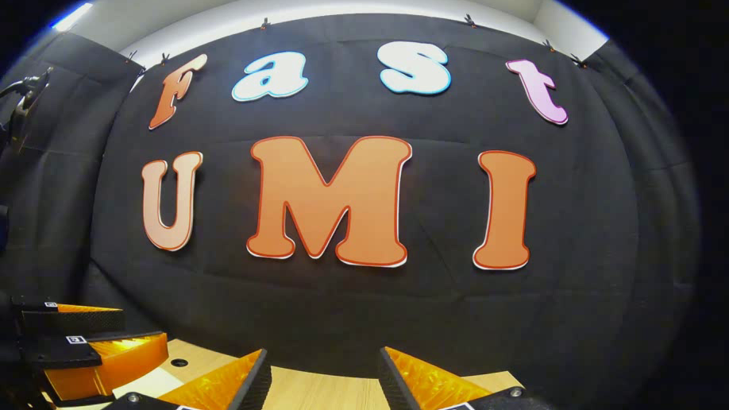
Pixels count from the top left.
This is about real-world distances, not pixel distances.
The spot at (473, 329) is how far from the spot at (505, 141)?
0.508 m.
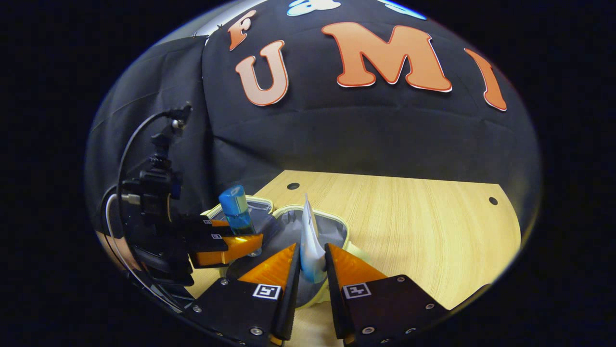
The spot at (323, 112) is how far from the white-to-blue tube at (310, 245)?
0.483 m.
